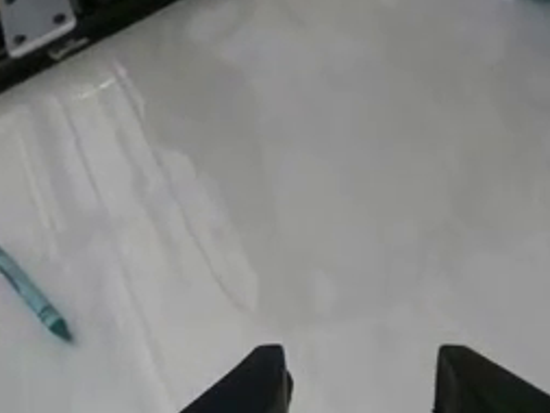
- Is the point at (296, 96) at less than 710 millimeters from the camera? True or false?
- True.
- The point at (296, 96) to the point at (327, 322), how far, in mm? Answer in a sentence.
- A string stretched from the point at (296, 96) to the point at (327, 322) would measure 154 millimeters.
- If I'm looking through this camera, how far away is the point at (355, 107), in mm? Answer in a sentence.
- The distance from the camera to the point at (355, 107) is 393 millimeters.
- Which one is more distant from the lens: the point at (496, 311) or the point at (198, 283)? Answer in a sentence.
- Given the point at (496, 311) and the point at (198, 283), the farther one from the lens is the point at (198, 283).
